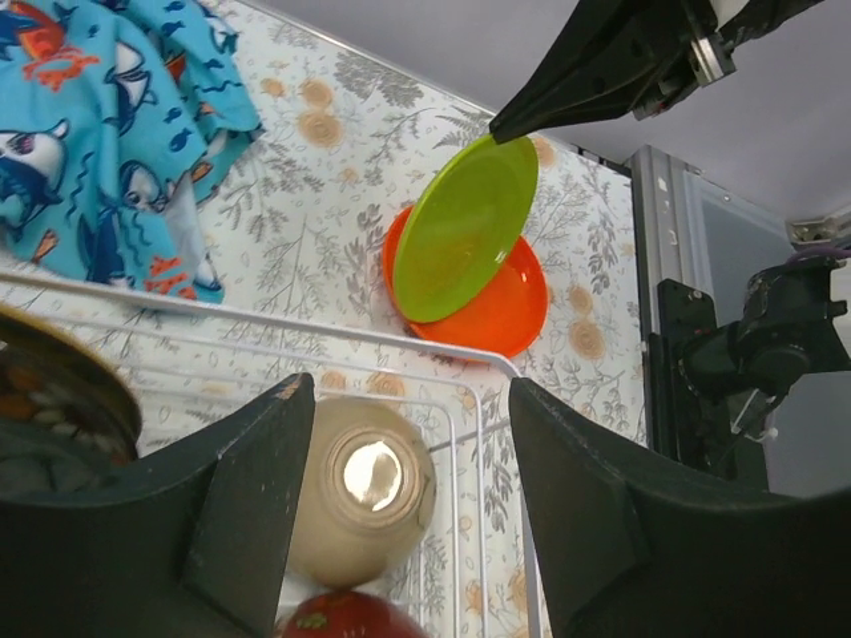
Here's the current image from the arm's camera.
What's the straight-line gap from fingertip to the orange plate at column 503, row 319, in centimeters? 30.4
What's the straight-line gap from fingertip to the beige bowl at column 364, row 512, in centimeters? 14.2
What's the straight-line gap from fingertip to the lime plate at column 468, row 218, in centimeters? 25.5
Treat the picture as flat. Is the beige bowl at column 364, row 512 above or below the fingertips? below
